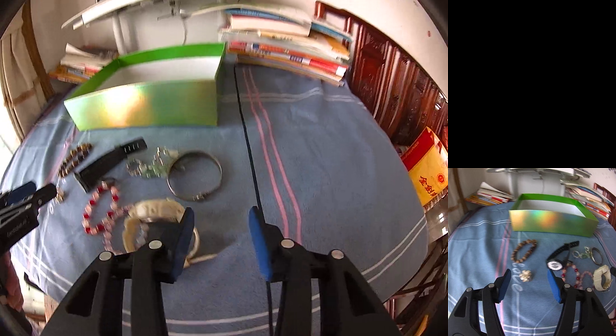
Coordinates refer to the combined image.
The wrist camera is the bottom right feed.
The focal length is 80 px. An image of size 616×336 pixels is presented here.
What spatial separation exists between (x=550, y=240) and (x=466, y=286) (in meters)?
0.25

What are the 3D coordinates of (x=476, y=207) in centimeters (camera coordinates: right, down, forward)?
(-37.9, -31.1, 38.6)

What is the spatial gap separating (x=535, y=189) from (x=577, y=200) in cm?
32.8

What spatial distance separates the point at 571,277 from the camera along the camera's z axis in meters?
0.15

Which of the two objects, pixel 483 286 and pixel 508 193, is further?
pixel 508 193

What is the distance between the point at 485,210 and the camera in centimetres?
35.3

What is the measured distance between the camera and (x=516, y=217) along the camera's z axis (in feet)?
0.64

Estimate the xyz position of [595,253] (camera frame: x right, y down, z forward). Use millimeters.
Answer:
(196, 5, 190)

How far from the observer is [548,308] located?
0.12m

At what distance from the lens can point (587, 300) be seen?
0.159ft

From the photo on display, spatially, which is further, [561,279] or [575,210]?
[575,210]

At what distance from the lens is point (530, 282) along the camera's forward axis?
0.15 m

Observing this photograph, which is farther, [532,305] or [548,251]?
[548,251]

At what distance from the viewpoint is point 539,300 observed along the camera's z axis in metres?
0.13

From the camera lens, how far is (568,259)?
0.18m

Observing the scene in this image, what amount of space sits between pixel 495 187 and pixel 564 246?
613mm

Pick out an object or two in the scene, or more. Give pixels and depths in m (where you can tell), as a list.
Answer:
- open green box (549,222): 0.202 m
- white watch (602,278)
- brown bead bracelet (523,252)
- gold brooch (526,275): 0.147 m
- black watch (556,263): 0.147 m
- pink-red bead bracelet (576,278)

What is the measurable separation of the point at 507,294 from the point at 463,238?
287mm
